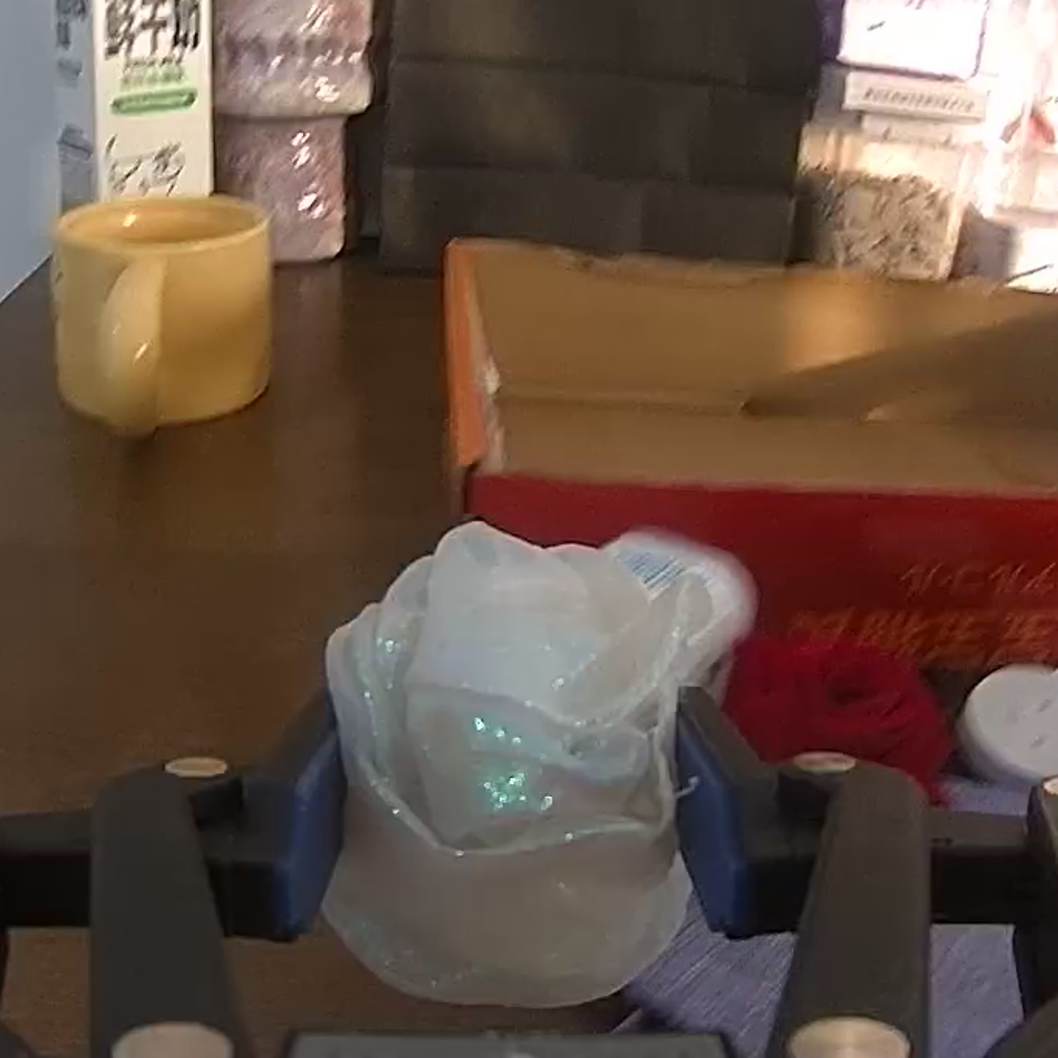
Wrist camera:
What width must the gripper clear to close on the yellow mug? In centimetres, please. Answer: The yellow mug: about 9 cm.
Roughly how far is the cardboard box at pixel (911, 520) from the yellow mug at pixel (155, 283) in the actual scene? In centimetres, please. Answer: My estimate is 28 cm.
